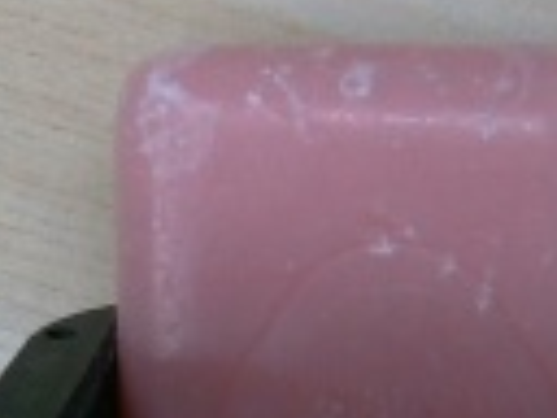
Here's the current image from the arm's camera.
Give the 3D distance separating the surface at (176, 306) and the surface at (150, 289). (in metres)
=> ~0.003 metres.
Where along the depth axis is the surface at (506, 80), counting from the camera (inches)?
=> ~3.0 inches.
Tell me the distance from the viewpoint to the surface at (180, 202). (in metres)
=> ~0.079 metres.
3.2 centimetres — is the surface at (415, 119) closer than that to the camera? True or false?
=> False.
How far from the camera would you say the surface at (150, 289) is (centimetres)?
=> ~8.0 centimetres.
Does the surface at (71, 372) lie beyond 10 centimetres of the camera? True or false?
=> False.
